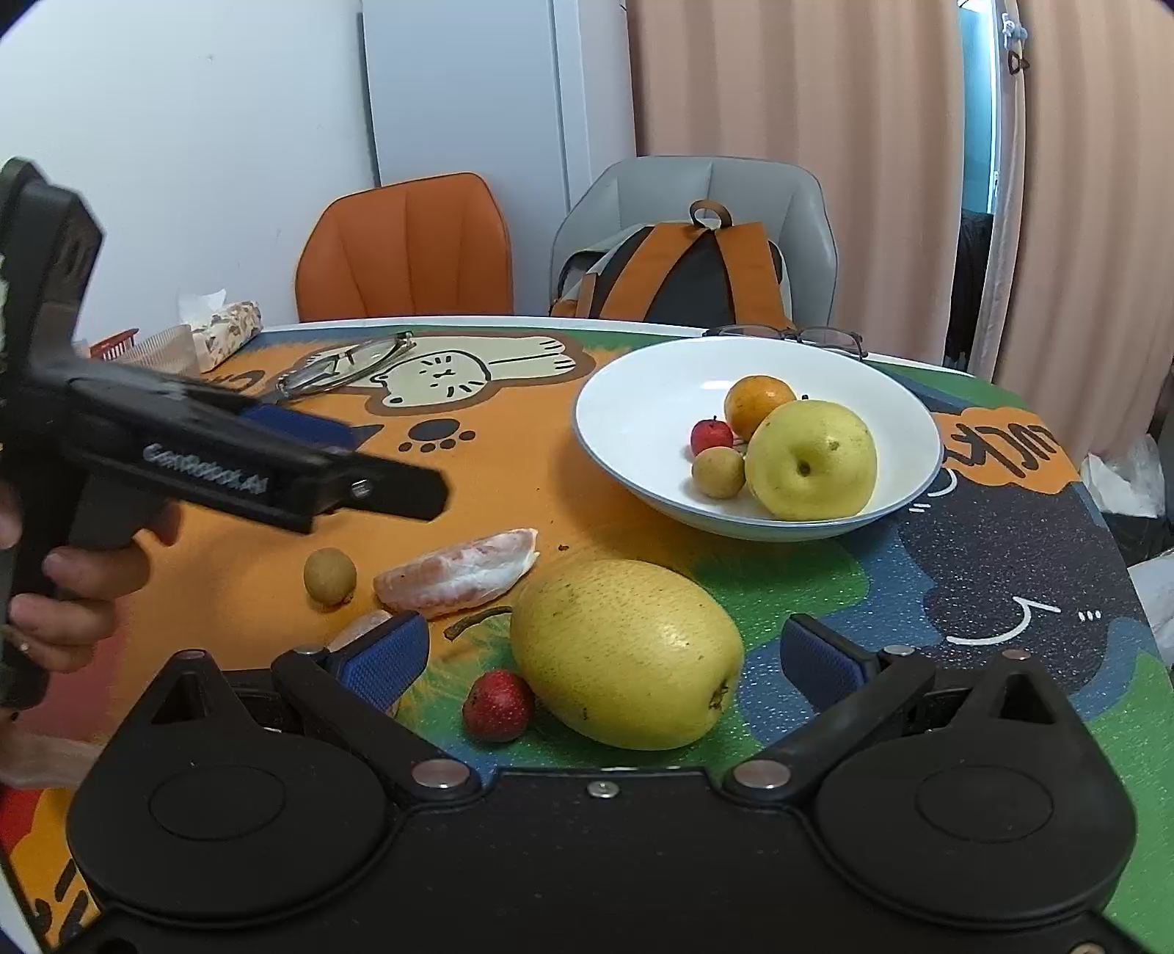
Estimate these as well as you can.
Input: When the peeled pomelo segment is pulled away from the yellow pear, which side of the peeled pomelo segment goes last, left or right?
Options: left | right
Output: right
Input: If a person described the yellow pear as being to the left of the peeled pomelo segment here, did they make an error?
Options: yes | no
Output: yes
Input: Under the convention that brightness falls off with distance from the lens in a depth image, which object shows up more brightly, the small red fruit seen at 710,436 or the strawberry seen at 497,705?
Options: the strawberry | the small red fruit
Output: the strawberry
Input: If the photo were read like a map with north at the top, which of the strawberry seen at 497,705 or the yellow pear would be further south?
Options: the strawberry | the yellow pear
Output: the strawberry
